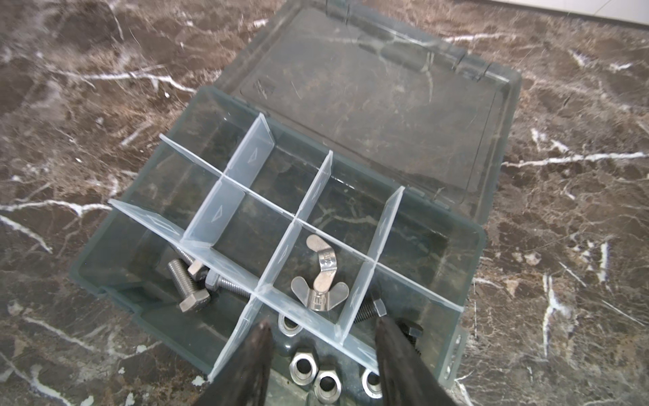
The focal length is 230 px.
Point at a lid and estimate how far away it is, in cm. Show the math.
Position in the image: (404, 103)
Opposite edges: (261, 32), (503, 150)
Size in pixels = √((503 − 261)² + (150 − 32)²) = 269 px
Real size ≈ 32.2 cm
Depth = focal length × real size / size in pixels = 230 × 32.2 / 269 = 27.5 cm
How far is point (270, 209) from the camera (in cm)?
24.6
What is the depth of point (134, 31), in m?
0.308
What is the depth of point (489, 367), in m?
0.211
